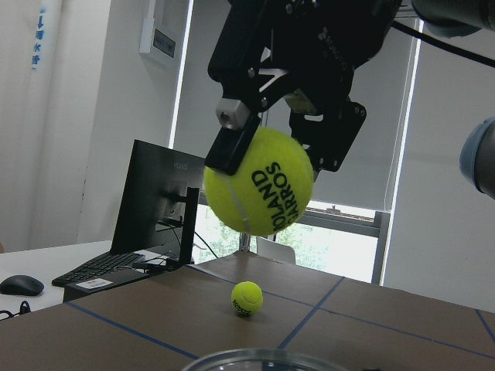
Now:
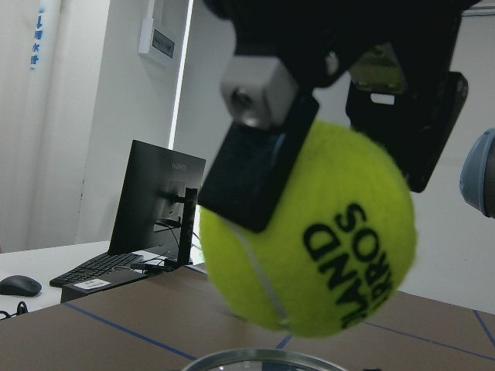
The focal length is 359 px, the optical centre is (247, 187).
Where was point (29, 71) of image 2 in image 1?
[30, 71]
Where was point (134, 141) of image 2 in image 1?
[135, 141]
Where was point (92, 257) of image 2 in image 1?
[94, 257]
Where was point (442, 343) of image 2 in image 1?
[443, 342]
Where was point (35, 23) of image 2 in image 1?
[36, 23]
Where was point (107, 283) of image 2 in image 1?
[110, 282]
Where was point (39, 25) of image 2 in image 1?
[40, 25]
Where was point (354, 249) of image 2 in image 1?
moved
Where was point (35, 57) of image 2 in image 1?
[37, 57]
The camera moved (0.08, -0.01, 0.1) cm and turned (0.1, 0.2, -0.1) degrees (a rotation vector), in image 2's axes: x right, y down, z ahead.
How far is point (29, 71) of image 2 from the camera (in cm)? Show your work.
Match in image 1: (30, 71)
Lens distortion: small
Corrected for the turn = (30, 71) rotated by (-0.1, -0.2, 0.1) degrees = (29, 71)
Shift in x = 29 - 29 = 0 px, too small to triangulate
Depth by eye ≈ 212.9 cm
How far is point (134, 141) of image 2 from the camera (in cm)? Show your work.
Match in image 1: (135, 141)
Lens distortion: small
Corrected for the turn = (135, 141) rotated by (-0.1, -0.2, 0.1) degrees = (134, 141)
Shift in x = 134 - 134 = 0 px, too small to triangulate
Depth by eye ≈ 93.7 cm
